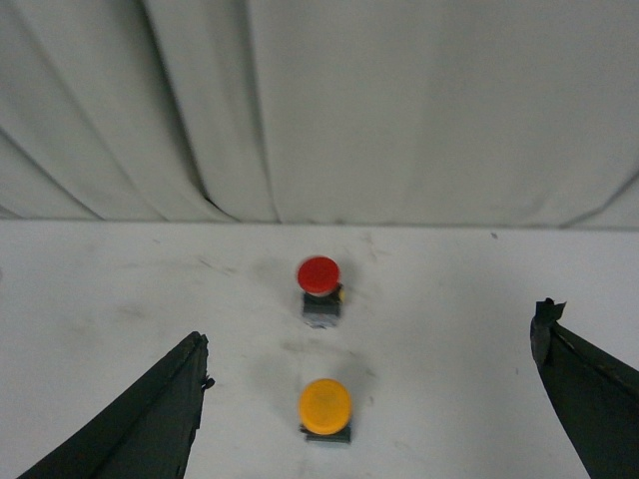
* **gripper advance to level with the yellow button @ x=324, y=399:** 0.112 metres
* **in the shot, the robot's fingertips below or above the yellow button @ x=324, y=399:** Above
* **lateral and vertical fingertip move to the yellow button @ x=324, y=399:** Left 0.005 metres, down 0.166 metres
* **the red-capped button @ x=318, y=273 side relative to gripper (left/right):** Left
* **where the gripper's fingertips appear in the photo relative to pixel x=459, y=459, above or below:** Above
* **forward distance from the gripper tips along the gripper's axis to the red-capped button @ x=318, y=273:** 0.212 metres
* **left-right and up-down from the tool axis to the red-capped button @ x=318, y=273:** Left 0.011 metres, down 0.127 metres
